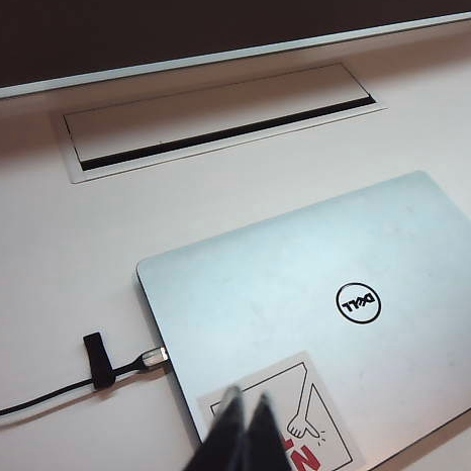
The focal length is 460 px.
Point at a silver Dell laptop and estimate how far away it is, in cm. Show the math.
Pixel: (369, 281)
Edges: (314, 204), (405, 446)
Apparent span = sqrt((405 - 314)^2 + (446 - 204)^2) = 259 px
Actual span ≈ 22.9 cm
Distance = focal length * actual span / apparent span = 460 * 22.9 / 259 = 40.7 cm
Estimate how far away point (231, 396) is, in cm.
33.6
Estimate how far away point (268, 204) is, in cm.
47.9
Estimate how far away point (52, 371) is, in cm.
35.0
